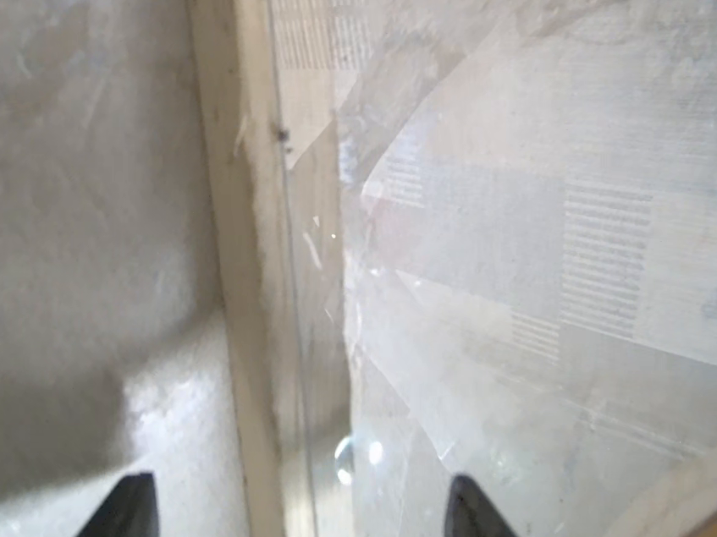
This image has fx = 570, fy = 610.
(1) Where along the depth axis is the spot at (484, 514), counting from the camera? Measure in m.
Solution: 0.088 meters
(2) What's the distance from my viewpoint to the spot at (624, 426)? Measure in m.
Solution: 0.200 meters
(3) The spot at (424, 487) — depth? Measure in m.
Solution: 0.154 meters
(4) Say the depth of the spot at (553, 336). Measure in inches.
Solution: 6.4 inches
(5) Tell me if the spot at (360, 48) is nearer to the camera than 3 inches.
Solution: no
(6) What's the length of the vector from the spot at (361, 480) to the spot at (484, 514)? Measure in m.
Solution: 0.056 meters
